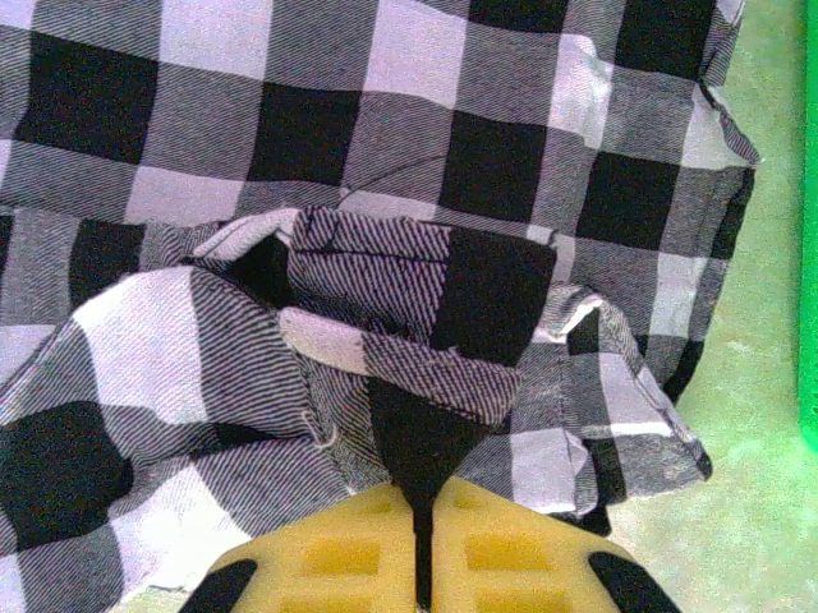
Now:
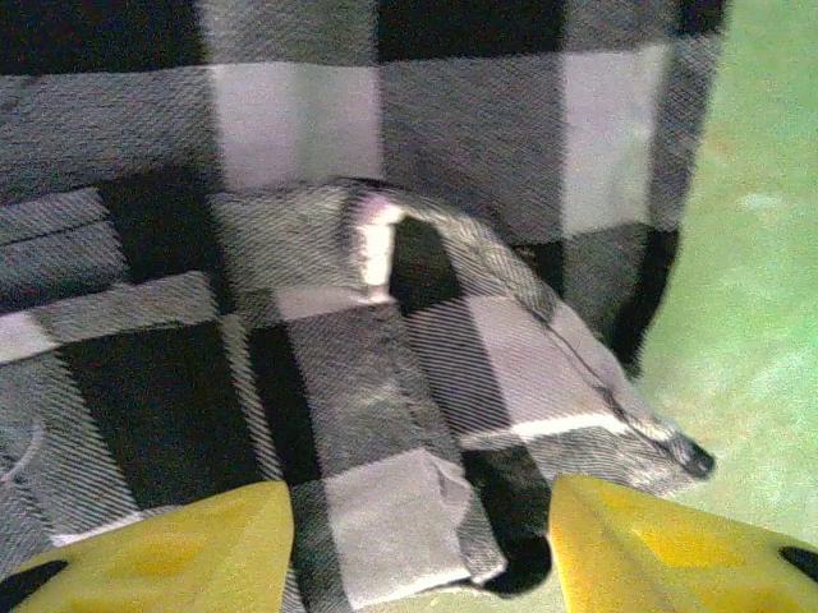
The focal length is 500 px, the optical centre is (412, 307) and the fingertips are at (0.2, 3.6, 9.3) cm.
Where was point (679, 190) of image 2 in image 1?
[706, 322]
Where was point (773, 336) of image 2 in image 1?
[741, 427]
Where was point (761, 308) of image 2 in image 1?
[735, 408]
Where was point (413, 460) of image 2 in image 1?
[557, 433]
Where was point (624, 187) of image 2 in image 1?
[678, 317]
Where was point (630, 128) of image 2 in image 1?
[686, 291]
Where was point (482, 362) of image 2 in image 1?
[598, 388]
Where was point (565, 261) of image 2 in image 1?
[646, 346]
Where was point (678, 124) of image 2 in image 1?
[708, 294]
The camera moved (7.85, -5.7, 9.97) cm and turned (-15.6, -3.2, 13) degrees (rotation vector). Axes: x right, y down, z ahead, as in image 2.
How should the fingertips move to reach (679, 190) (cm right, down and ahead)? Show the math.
Same point in image 1: (706, 322)
Lens distortion: small
Corrected for the turn = (706, 322) rotated by (15.6, 3.2, -13) degrees = (740, 105)
Parallax in y = 105 - 190 = -85 px
Pixels from centre = 105 - 307 = -202 px
Depth = (focal length * move down - pixels from centre * move ahead) / parallax = (500 * (-5.7) - (-202) * 9.97) / (-85) = (-2850 - (-2013.94)) / (-85) = -836.06 / (-85) = 9.8 cm
Right of the camera = (x - centre x) * depth / focal length = (679 - 412) * 9.8 / 500 = 5.2 cm
Down from the camera = (y - centre y) * depth / focal length = (190 - 307) * 9.8 / 500 = -2.3 cm
Offset = (right, down, depth) - fingertips = (5.2, -2.3, 9.8) - (0.2, 3.6, 9.3) = (5.0, -5.9, 0.5) cm
Between the fingers? no
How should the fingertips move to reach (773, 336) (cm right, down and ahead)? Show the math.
Same point in image 1: (741, 427)
Lens distortion: small
Corrected for the turn = (741, 427) rotated by (15.6, 3.2, -13) degrees = (784, 209)
Parallax in y = 209 - 336 = -127 px
Pixels from centre = 209 - 307 = -98 px
Depth = (focal length * move down - pixels from centre * move ahead) / parallax = (500 * (-5.7) - (-98) * 9.97) / (-127) = (-2850 - (-977.06)) / (-127) = -1872.94 / (-127) = 14.7 cm
Right of the camera ~ 10.8 cm
Down from the camera ~ 0.9 cm
Offset = (right, down, depth) - fingertips = (10.8, 0.9, 14.7) - (0.2, 3.6, 9.3) = (10.6, -2.7, 5.4) cm
Between the fingers? no
